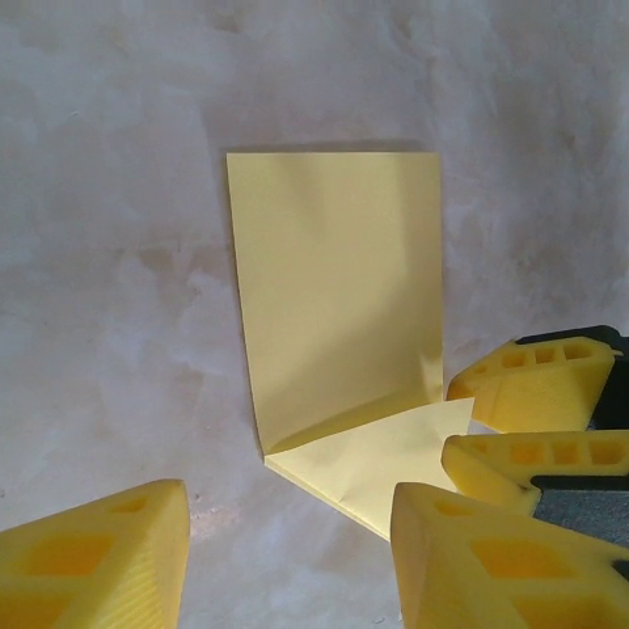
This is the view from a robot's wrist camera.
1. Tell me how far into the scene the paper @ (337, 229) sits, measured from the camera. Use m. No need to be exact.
~0.19 metres.
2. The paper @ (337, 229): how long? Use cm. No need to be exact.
~15 centimetres.
